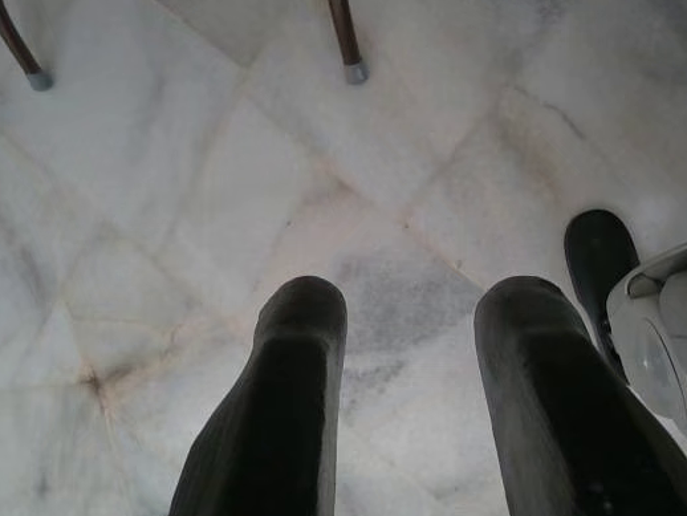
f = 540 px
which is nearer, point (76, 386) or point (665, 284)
Point (665, 284).

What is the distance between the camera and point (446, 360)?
62.1cm.

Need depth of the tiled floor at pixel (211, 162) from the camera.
68.5cm.

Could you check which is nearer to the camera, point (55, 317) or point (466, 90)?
Point (466, 90).

